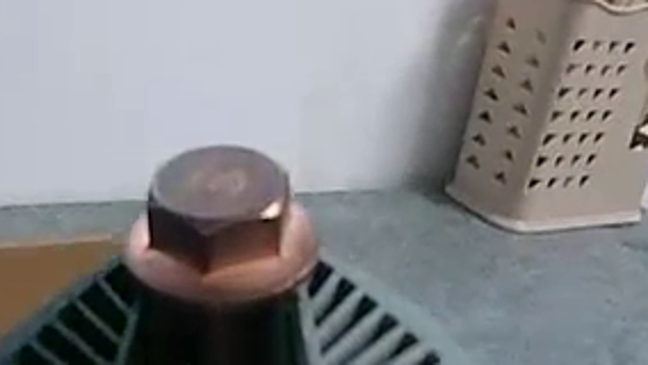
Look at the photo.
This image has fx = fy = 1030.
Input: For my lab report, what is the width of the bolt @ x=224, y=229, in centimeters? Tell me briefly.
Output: The real-world width of the bolt @ x=224, y=229 is close to 1.5 cm.
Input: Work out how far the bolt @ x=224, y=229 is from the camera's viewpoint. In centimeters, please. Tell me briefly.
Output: The bolt @ x=224, y=229 sits 11.0 cm from the camera.
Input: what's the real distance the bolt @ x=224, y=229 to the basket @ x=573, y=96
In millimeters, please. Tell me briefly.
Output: The bolt @ x=224, y=229 and the basket @ x=573, y=96 are 588 mm apart.
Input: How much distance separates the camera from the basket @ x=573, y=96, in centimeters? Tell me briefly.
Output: The basket @ x=573, y=96 lies at roughly 66.1 cm from the camera.
